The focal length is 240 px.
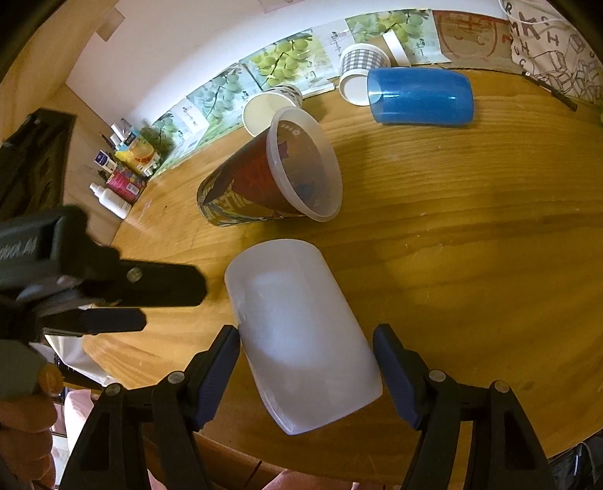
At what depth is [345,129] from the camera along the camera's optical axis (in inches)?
9.76

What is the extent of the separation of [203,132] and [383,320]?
538 millimetres

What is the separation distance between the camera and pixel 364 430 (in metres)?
0.104

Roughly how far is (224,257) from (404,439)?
0.689 feet

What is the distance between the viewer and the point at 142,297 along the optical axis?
0.069 meters

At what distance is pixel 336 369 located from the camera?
3.41 inches

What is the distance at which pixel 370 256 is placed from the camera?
0.526 ft

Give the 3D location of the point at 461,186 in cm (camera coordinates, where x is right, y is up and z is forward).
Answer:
(12.4, 4.9, 15.3)

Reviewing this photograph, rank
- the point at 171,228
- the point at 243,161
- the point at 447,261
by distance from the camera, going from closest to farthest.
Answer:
the point at 447,261 → the point at 243,161 → the point at 171,228

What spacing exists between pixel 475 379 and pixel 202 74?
59.5cm

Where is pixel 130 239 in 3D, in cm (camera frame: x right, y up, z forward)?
(-34.1, 1.9, 39.1)

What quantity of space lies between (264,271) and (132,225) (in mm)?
465

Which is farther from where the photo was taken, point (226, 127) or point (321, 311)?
point (226, 127)

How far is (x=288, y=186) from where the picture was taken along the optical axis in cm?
14.3

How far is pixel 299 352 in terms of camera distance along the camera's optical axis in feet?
0.297

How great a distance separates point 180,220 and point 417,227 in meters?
0.295

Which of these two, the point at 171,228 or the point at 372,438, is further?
the point at 171,228

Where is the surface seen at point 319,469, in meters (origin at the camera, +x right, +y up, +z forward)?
(0.011, -0.138, 0.099)

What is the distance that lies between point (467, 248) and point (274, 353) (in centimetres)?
13.5

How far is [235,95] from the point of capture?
0.424 m

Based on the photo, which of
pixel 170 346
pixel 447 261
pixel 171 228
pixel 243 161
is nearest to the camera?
pixel 447 261

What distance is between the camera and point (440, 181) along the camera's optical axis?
163mm
